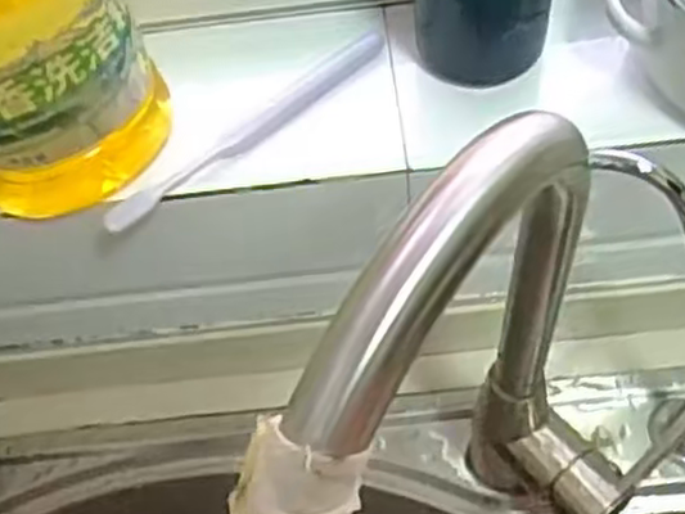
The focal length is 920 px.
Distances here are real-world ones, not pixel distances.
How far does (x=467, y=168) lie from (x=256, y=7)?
0.302 meters

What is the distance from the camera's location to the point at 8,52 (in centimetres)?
38.2

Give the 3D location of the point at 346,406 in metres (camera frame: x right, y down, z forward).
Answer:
(0.001, 0.037, 0.228)

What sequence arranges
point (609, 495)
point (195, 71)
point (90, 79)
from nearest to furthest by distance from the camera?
1. point (90, 79)
2. point (609, 495)
3. point (195, 71)

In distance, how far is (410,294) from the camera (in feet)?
0.760

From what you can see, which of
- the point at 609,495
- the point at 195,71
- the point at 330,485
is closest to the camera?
the point at 330,485

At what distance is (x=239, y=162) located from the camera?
480 millimetres

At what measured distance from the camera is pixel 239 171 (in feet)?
1.564

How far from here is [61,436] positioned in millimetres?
589

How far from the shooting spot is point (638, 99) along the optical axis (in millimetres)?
529

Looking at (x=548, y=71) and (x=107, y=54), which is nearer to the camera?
(x=107, y=54)

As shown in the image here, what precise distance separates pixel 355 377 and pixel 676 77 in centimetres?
31.0

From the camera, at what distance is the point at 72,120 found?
429 millimetres

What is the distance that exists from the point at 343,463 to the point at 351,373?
0.022 metres

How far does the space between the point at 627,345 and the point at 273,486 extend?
0.416m

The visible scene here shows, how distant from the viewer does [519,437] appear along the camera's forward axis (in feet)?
1.601

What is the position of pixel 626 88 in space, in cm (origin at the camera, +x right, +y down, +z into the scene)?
(16.3, -9.7, 52.9)

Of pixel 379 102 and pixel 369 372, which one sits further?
pixel 379 102

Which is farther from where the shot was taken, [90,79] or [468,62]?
[468,62]

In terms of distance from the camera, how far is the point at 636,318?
0.628m

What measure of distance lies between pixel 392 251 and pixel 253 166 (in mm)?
256

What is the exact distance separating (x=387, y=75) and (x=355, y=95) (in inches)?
0.88

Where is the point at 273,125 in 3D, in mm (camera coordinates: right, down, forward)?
(-37, -71, 496)
